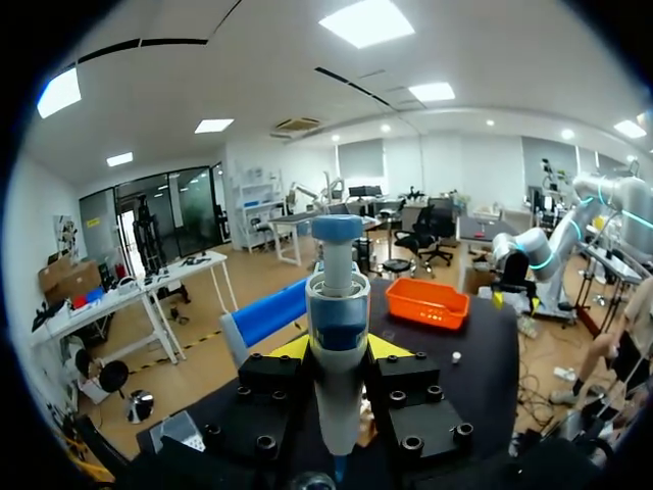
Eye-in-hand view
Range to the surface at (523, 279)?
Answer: Around 39 centimeters.
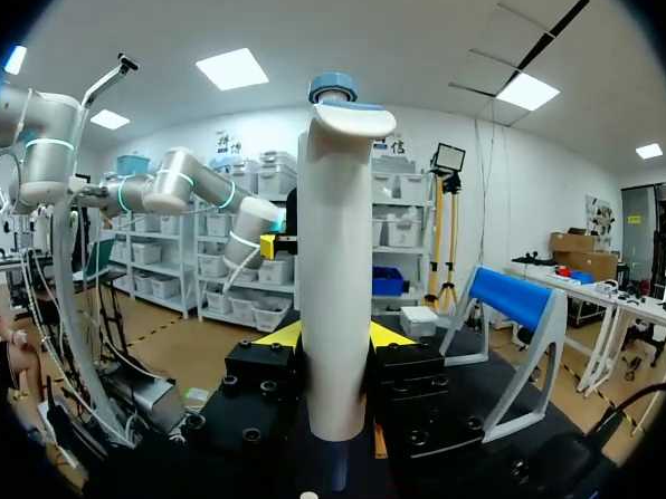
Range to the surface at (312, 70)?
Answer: Around 181 centimeters.
